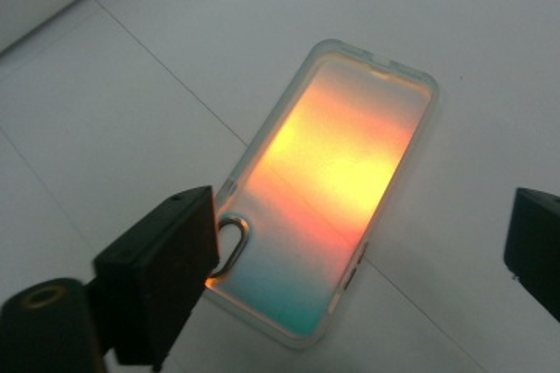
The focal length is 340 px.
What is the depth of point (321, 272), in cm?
15.8
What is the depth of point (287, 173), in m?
0.174
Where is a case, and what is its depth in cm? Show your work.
Pixel: (335, 173)
Edges: (242, 319), (374, 56)
Apparent size = √((374 − 242)² + (319 − 56)²) = 294 px
True size ≈ 15.5 cm
Distance from the camera = focal length × true size / apparent size = 340 × 15.5 / 294 = 17.9 cm
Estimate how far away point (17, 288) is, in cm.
16.6
